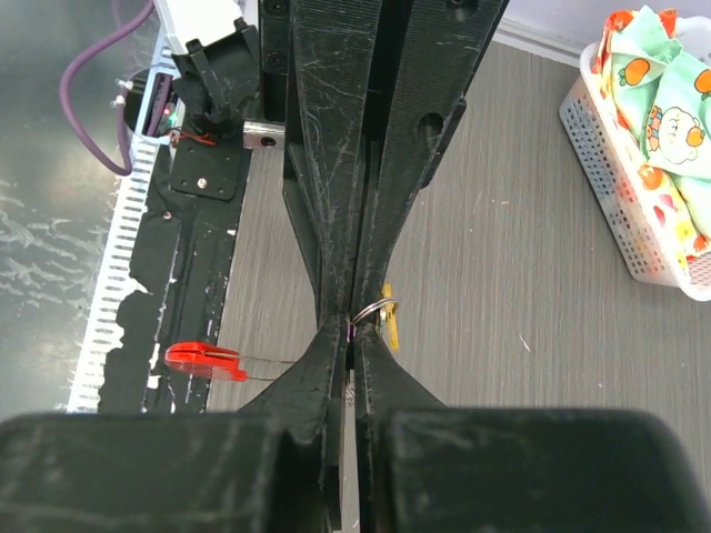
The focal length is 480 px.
- Depth to point (x=57, y=362), please.
- About 471 millimeters from the camera.
- Depth to point (x=643, y=78), please.
- About 604 millimeters from the camera.
- Depth to point (x=161, y=406), please.
- About 488 millimeters from the camera.
- Depth to point (x=386, y=374), please.
- About 97 millimeters from the camera.
- Depth to point (x=34, y=330), please.
- About 471 millimeters from the camera.
- Depth to point (x=516, y=400), please.
- About 591 millimeters from the camera.
- How far apart are point (x=643, y=78) and point (x=386, y=374) in real space, point to point?
- That's roughly 674 millimeters.
- At what distance from the camera does point (x=158, y=327) appear?
- Close to 501 millimeters.
